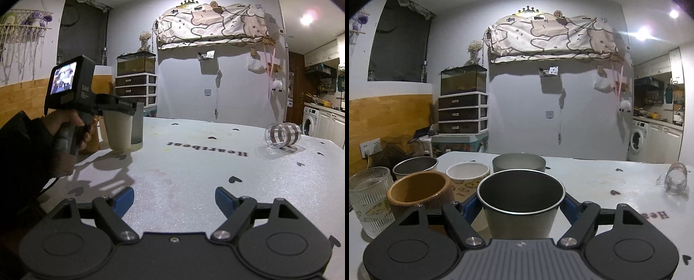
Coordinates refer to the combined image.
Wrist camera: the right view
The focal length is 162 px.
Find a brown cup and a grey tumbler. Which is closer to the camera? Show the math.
Brown cup: pixel (418, 191), depth ~ 15.0 cm
Grey tumbler: pixel (520, 164), depth ~ 22.5 cm
Compare the depths: 15.0 < 22.5
Closer to the camera: brown cup
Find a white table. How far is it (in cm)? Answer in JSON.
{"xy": [597, 179], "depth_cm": 40.4}
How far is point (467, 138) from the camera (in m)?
0.94
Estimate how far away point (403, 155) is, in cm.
67.7
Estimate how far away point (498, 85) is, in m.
1.08
